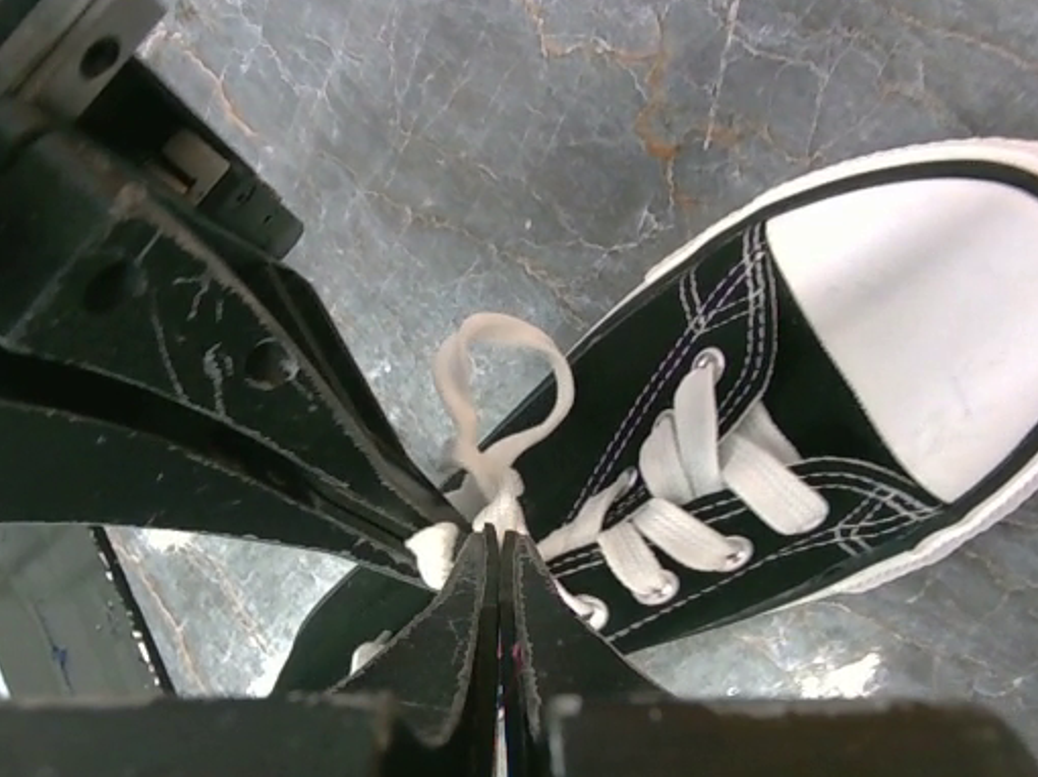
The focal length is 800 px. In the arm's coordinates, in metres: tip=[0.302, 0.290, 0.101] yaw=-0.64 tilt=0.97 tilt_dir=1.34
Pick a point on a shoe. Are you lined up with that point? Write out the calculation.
Shoe: pixel (876, 354)
Going straight down, the gripper lands at: (567, 538)
Error right in the image ≈ 0.061 m
Error up in the image ≈ 0.038 m
Image right, in the arm's axes = (cos(yaw), sin(yaw)) = (cos(-0.64), sin(-0.64)) = (0.802, -0.597)
Image up, in the arm's axes = (-sin(yaw), cos(yaw)) = (0.597, 0.802)
Move = error right × image right + error up × image up = 0.061 × (0.802, -0.597) + 0.038 × (0.597, 0.802) = (0.072, -0.006) m
New position = tip + move = (0.302, 0.290) + (0.072, -0.006) = (0.374, 0.284) m
Length of the move = √(0.072² + (-0.006)²) = 0.072 m
Lined up (within 0.02 m)? 0.072 ≥ 0.02, so no
